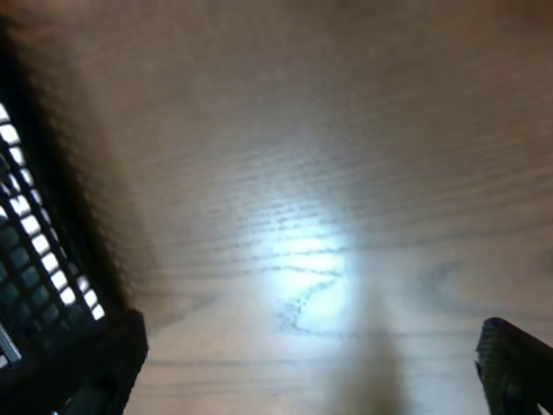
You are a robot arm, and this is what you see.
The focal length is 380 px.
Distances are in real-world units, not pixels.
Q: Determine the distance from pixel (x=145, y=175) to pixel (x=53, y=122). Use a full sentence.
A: Between pixel (x=145, y=175) and pixel (x=53, y=122), the distance is 2.5 inches.
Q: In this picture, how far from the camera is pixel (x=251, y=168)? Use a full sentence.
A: The camera's distance to pixel (x=251, y=168) comes out to 8.7 inches.
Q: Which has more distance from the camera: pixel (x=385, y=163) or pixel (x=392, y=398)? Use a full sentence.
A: From the camera's viewpoint, the farther of pixel (x=392, y=398) and pixel (x=385, y=163) is pixel (x=392, y=398).
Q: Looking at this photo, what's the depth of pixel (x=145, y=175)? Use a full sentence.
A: The camera's distance to pixel (x=145, y=175) comes out to 9.4 inches.
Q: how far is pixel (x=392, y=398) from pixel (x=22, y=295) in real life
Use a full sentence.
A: The actual distance between pixel (x=22, y=295) and pixel (x=392, y=398) is close to 9.7 inches.
